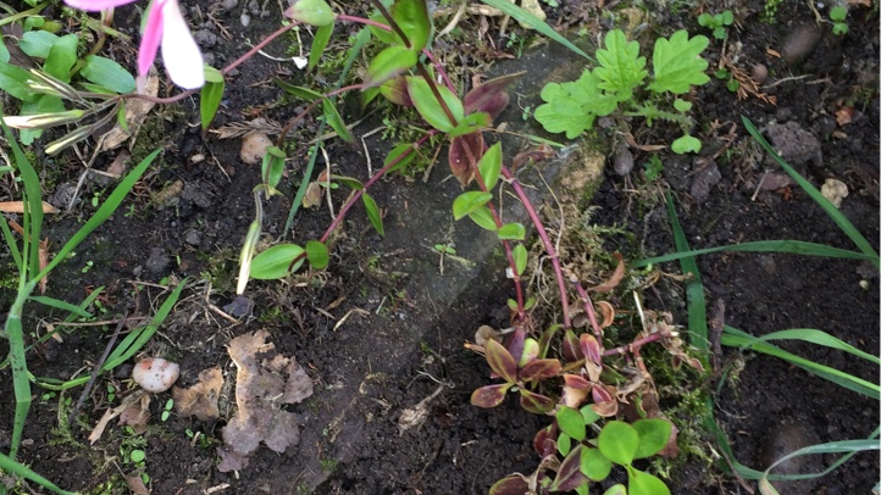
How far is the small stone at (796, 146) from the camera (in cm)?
41.0
